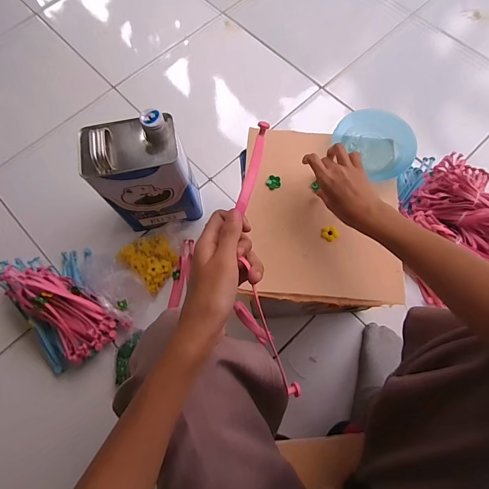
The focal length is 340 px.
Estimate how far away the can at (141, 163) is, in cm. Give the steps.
Opposite edges: (123, 119), (150, 229)
Physical size ≈ 22.5 cm
Size in pixels = sqrt((150 - 123)^2 + (229 - 119)^2) = 113 px
Distance from the camera = focal length * physical size / size in pixels = 340 * 22.5 / 113 = 67.7 cm
